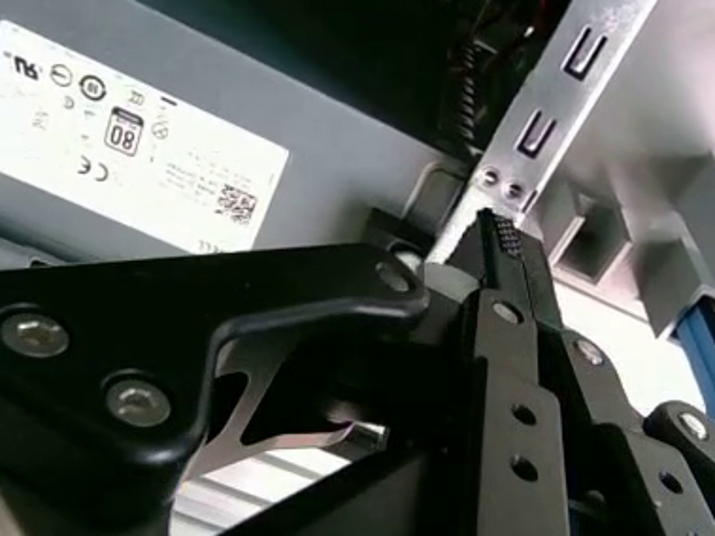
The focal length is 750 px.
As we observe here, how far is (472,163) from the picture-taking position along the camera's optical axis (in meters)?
0.198

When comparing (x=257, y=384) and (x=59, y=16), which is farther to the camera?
(x=59, y=16)

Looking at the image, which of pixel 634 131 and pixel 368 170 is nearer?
pixel 368 170

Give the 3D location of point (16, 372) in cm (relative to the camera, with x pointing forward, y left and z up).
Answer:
(7.3, 3.2, -1.0)

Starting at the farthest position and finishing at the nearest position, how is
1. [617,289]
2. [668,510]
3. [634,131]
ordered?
[617,289]
[634,131]
[668,510]

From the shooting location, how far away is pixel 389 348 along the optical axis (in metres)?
0.108

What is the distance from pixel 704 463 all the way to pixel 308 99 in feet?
0.441

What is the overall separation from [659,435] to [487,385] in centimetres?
3.4

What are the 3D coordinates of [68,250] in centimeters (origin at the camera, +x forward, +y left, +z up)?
(22.9, 8.3, 0.5)

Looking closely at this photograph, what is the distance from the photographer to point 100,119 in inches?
8.18

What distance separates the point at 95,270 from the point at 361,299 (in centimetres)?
3.4

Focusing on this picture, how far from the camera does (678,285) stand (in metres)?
0.345

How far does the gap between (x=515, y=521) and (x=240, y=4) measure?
19.2cm

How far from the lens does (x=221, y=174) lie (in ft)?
0.690

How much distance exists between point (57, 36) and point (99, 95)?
16 millimetres

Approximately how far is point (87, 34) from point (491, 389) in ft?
0.499

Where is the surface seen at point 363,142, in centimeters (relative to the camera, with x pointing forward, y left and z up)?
(20.0, -0.2, 3.3)

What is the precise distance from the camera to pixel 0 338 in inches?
3.02

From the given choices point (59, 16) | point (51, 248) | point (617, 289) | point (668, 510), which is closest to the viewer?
point (668, 510)

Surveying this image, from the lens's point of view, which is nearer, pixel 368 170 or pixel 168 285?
pixel 168 285

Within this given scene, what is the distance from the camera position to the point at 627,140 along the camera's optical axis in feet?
1.116

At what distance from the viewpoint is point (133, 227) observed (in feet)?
0.729

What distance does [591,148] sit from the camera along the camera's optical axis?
1.131 ft
